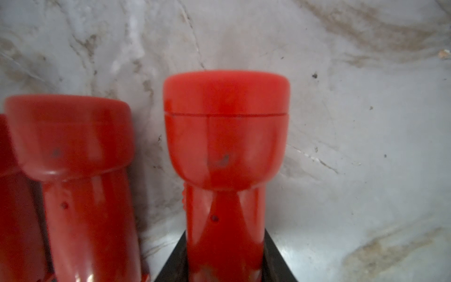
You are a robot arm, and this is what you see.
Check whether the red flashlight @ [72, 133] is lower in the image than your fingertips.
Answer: No.
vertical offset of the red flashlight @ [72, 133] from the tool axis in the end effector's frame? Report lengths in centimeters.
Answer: 6.3 centimeters up.
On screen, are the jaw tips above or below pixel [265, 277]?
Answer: In the shot, the jaw tips are above pixel [265, 277].
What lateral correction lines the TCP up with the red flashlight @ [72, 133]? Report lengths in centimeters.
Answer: Approximately 6.2 centimeters left.
